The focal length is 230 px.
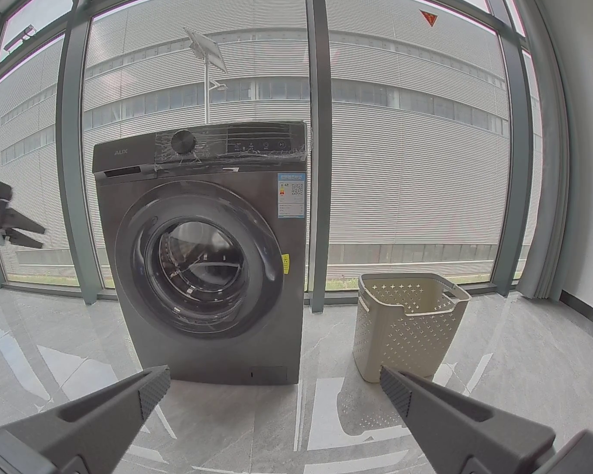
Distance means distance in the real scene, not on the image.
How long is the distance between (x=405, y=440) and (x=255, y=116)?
1.444 metres

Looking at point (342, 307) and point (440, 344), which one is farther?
point (342, 307)

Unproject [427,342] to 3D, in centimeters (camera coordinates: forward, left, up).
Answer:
(66.7, -45.4, -34.7)

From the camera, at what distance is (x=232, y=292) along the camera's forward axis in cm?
65.1

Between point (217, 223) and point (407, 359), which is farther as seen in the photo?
point (407, 359)

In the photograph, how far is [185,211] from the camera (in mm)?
523

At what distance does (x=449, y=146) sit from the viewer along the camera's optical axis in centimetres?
115.3

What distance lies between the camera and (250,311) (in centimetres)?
60.4

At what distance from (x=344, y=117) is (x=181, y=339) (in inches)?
46.65

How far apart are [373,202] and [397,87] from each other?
63.8cm

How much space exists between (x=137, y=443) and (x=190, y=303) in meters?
0.474

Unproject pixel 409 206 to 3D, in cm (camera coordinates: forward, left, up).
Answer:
(121.4, -63.3, 17.6)

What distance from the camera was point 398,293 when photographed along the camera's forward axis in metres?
0.876

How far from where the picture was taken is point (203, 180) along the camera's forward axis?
50.6 centimetres

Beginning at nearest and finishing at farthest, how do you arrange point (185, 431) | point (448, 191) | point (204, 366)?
point (185, 431) < point (204, 366) < point (448, 191)

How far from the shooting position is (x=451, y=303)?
0.758 meters

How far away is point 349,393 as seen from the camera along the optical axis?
674 millimetres
